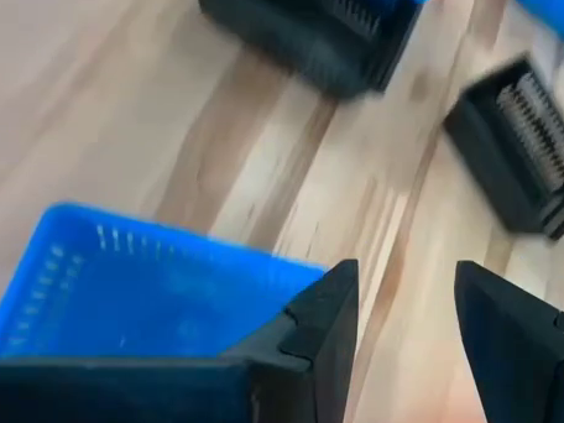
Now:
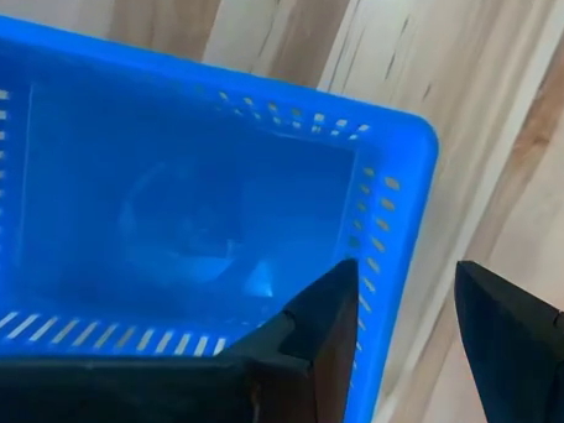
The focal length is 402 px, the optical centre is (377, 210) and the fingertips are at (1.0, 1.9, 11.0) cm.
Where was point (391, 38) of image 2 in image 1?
[309, 235]
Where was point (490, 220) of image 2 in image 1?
[366, 345]
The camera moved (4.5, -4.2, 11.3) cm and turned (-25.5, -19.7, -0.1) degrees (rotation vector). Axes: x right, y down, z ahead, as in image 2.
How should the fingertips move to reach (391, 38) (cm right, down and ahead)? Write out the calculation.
In image 1: (309, 235)
Lens distortion: small
Without the rotation = (309, 235) rotated by (25.5, 19.7, 0.1) degrees = (451, 46)
Shift in x = 451 - 391 = 60 px
Pixels from centre = 451 - 377 = 74 px
Depth = (focal length * move right - pixels from centre * move ahead) / shift = (402 * 4.5 - 74 * 11.3) / 60 = (1809 - 836.2) / 60 = 972.8 / 60 = 16.2 cm
Right of the camera = (x - centre x) * depth / focal length = (391 - 377) * 16.2 / 402 = 0.6 cm
Down from the camera = (y - centre y) * depth / focal length = (38 - 210) * 16.2 / 402 = -6.9 cm
From the fingertips = (right, down, depth) - fingertips = (0.6, -6.9, 16.2) - (1.0, 1.9, 11.0) = (-0.4, -8.8, 5.2) cm
Between the fingers? no
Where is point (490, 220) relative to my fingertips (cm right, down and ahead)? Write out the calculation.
In image 1: (366, 345)
Lens distortion: small
Without the rotation = (366, 345) rotated by (25.5, 19.7, 0.1) degrees = (508, 161)
Shift in y = 161 - 220 = -59 px
Pixels from centre = 161 - 210 = -49 px
Depth = (focal length * move down - pixels from centre * move ahead) / shift = (402 * (-4.2) - (-49) * 11.3) / (-59) = (-1688.4 - (-553.7)) / (-59) = -1134.7 / (-59) = 19.2 cm
Right of the camera = (x - centre x) * depth / focal length = (490 - 377) * 19.2 / 402 = 5.4 cm
Down from the camera = (y - centre y) * depth / focal length = (220 - 210) * 19.2 / 402 = 0.5 cm
From the fingertips = (right, down, depth) - fingertips = (5.4, 0.5, 19.2) - (1.0, 1.9, 11.0) = (4.4, -1.4, 8.2) cm
Between the fingers? no
